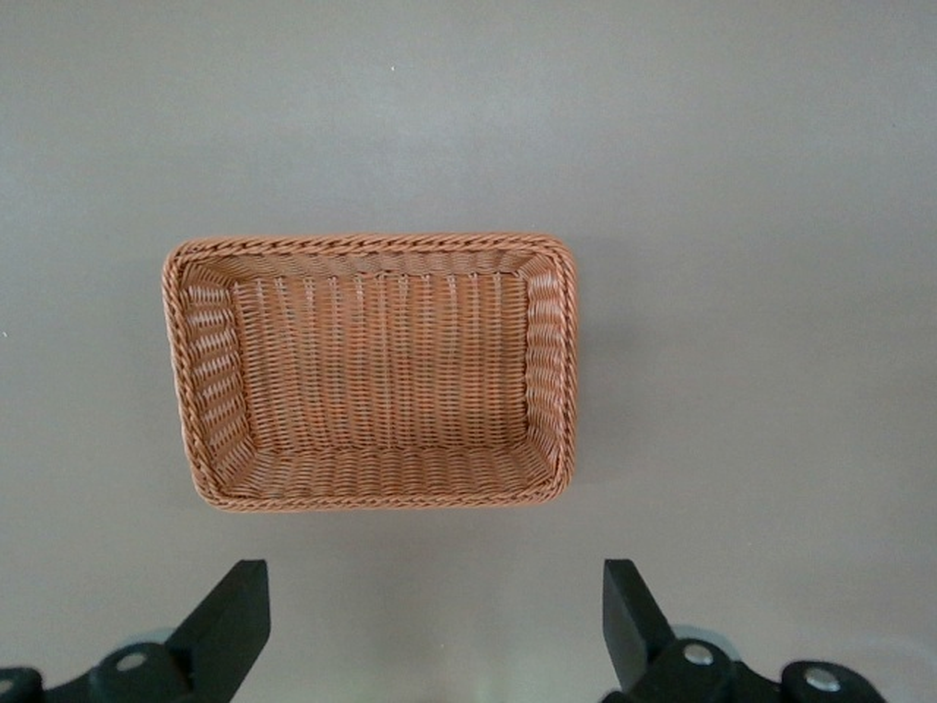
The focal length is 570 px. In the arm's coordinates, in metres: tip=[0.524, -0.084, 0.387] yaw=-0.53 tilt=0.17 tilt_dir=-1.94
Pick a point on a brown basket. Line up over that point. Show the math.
Brown basket: pixel (359, 369)
Spot straight below the gripper: (450, 320)
Error right in the picture ≈ -0.089 m
Error up in the picture ≈ -0.046 m
Picture right, in the arm's axes = (cos(yaw), sin(yaw)) = (cos(-0.53), sin(-0.53)) = (0.863, -0.506)
Picture up, in the arm's axes = (-sin(yaw), cos(yaw)) = (0.506, 0.863)
Move = error right × picture right + error up × picture up = -0.089 × (0.863, -0.506) + (-0.046) × (0.506, 0.863) = (-0.100, 0.005) m
New position = tip + move = (0.524, -0.084) + (-0.100, 0.005) = (0.424, -0.079) m
Distance to move = √((-0.100)² + 0.005²) = 0.100 m
Lined up before moving (within 0.02 m)? 0.100 ≥ 0.02, so no
